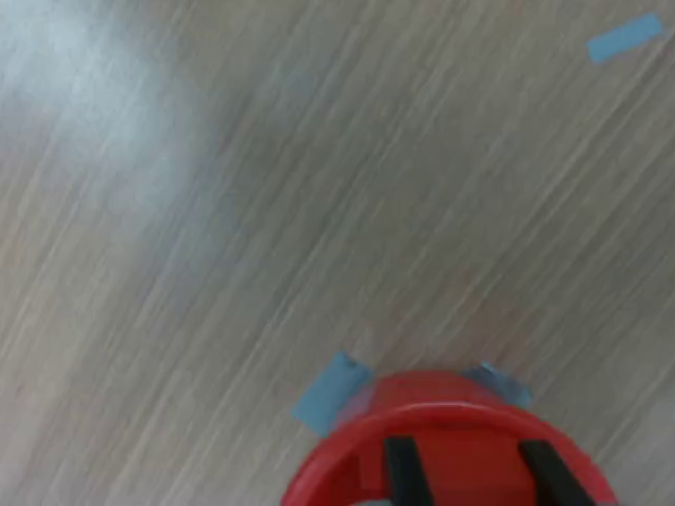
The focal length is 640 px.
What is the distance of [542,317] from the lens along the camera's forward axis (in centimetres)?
23.3

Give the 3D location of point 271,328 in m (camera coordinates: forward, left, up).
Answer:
(0.244, 0.025, -0.028)

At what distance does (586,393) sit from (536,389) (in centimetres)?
1.8

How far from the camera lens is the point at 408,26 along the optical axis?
214 mm

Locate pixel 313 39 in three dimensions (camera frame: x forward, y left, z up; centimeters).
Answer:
(21.8, 0.8, 7.2)

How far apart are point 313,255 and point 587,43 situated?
0.116 meters

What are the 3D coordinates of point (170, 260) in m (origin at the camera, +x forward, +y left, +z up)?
(0.241, 0.062, -0.002)

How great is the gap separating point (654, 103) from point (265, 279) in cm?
14.5

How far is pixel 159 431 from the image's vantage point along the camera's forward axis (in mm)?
259

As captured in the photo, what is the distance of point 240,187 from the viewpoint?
23.2cm

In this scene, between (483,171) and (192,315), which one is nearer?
(483,171)

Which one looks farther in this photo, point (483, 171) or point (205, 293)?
point (205, 293)

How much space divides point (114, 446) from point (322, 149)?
0.147 m

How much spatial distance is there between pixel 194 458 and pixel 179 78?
147mm

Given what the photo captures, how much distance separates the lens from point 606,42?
0.688ft

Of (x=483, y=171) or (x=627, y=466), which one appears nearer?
(x=483, y=171)

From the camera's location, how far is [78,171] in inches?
9.31

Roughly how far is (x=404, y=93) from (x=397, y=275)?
64 mm

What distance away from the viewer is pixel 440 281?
9.20 inches

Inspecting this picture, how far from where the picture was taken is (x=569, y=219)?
22.4 cm

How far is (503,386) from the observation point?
0.241 metres
